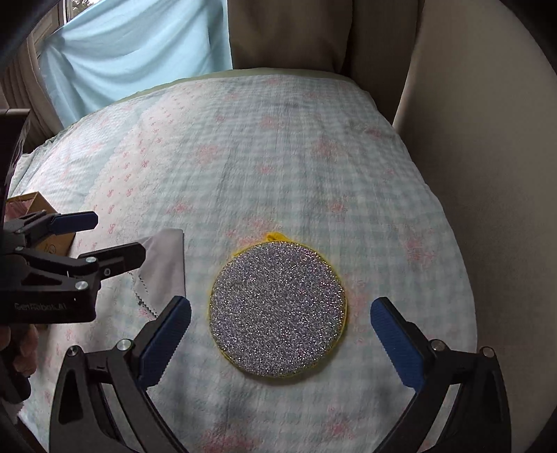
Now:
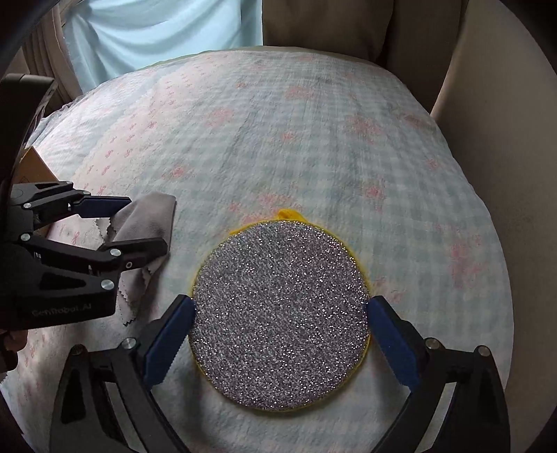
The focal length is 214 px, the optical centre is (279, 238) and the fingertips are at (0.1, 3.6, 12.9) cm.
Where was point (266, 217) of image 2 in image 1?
[257, 239]
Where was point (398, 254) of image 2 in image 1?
[360, 253]
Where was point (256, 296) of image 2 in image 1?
[259, 297]
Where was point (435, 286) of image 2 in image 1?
[393, 274]
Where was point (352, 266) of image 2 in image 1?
[325, 267]
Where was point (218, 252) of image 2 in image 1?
[227, 269]
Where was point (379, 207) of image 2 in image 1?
[342, 218]
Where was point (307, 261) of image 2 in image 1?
[292, 269]
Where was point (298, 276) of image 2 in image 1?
[286, 279]
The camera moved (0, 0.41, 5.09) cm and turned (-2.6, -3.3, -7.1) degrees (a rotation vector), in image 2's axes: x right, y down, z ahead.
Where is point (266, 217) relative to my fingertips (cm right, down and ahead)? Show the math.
Match in image 1: (257, 239)
Lens distortion: small
With the camera's turn undone = (257, 239) rotated by (2.6, 3.3, 7.1) degrees = (270, 227)
Parallax in y = 227 − 217 = 10 px
Pixels from centre = 227 − 238 = -11 px
Depth = (focal length × move down − pixels from centre × move ahead) / parallax = (214 × 0.41 − (-11) × 5.09) / 10 = (87.74 − (-55.99)) / 10 = 143.73 / 10 = 14.4 cm
Right of the camera = (x − centre x) × depth / focal length = (266 − 279) × 14.4 / 214 = -0.9 cm
Down from the camera = (y − centre y) × depth / focal length = (217 − 238) × 14.4 / 214 = -1.4 cm
From the fingertips = (right, down, depth) − fingertips = (-0.9, -1.4, 14.4) − (0.1, 3.6, 12.9) = (-1.0, -5.0, 1.5) cm
Between the fingers? no
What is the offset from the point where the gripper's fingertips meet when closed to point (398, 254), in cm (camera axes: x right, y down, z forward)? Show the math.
Match in image 1: (360, 253)
Lens distortion: too large to triangulate
Estimated depth ≈ 13.2 cm
Right of the camera ≈ 8.2 cm
Down from the camera ≈ 1.1 cm
From the fingertips = (right, down, depth) − fingertips = (8.2, 1.1, 13.2) − (0.1, 3.6, 12.9) = (8.1, -2.5, 0.3) cm
Between the fingers? no
